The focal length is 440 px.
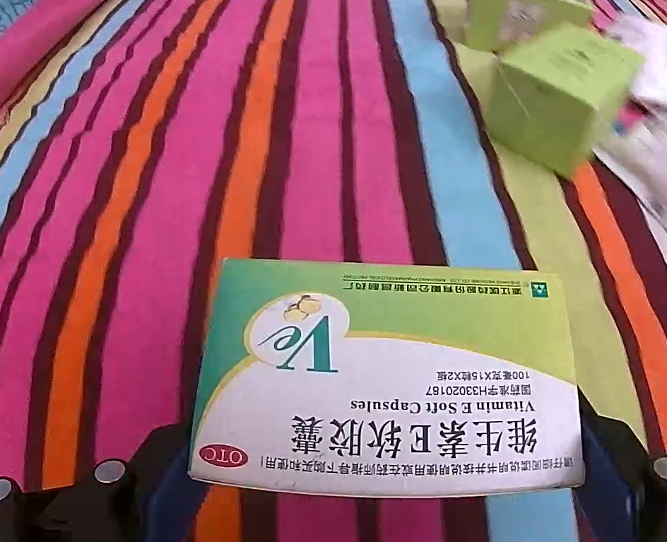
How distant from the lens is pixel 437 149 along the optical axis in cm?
20.8

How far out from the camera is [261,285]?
0.103 metres

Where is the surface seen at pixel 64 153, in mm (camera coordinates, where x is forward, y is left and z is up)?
(225, 168, 71)

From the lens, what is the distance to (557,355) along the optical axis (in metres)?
0.087

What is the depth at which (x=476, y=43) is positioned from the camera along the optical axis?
0.263m

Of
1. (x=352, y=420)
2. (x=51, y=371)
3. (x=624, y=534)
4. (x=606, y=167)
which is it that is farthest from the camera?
(x=606, y=167)

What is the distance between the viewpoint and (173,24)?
1.006 feet

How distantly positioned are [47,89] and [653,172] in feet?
1.397

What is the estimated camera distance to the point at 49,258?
18.3 centimetres

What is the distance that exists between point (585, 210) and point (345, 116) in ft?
0.440

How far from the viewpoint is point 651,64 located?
21.2cm

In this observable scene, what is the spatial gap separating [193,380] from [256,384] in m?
0.070

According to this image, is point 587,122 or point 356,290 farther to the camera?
point 587,122

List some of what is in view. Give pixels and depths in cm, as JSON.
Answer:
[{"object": "striped bed", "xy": [177, 131], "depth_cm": 22.5}]

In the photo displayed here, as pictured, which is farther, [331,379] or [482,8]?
[482,8]

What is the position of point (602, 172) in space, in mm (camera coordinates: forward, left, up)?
(199, -144, 54)

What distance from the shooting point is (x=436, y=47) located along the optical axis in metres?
0.267

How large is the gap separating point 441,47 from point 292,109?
12.2 centimetres
